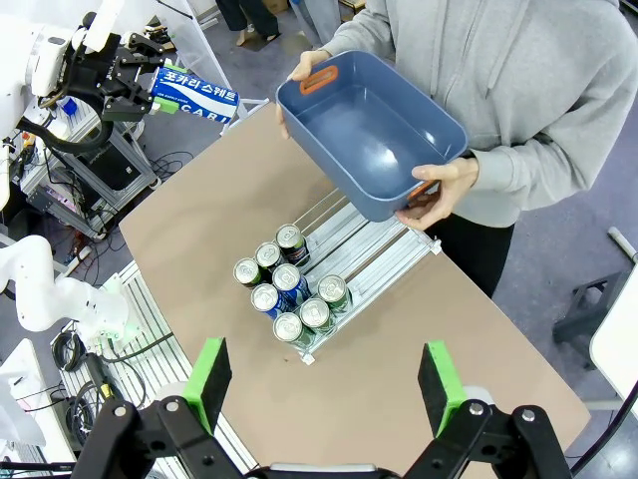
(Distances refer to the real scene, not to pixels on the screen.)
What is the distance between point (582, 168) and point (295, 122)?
474 mm

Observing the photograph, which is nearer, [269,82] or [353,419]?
[353,419]

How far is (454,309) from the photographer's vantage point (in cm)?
70.9

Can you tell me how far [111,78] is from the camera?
0.37 m

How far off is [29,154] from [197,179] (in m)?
1.28

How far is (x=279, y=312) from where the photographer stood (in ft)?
2.19

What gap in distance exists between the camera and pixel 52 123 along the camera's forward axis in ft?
4.35

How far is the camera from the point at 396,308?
73.2cm

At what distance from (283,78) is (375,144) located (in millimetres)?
1973

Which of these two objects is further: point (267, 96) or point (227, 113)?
point (267, 96)

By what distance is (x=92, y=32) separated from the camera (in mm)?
277

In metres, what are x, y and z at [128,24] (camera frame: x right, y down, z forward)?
(-1.570, -1.855, 2.254)

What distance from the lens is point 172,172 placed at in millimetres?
2143

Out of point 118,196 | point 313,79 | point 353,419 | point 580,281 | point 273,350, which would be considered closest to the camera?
point 313,79

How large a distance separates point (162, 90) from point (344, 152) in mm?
327

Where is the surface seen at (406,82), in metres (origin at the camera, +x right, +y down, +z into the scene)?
(0.147, -0.277, 0.541)

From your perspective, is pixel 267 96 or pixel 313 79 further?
pixel 267 96

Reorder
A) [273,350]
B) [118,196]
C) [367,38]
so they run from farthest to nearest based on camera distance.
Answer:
[118,196], [273,350], [367,38]

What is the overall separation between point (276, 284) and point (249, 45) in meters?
2.58

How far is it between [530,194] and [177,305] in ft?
2.60

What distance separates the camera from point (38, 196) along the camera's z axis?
147.1cm

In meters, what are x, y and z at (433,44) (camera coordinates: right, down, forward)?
(0.187, -0.332, 0.496)

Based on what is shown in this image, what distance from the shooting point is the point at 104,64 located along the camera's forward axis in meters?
0.35
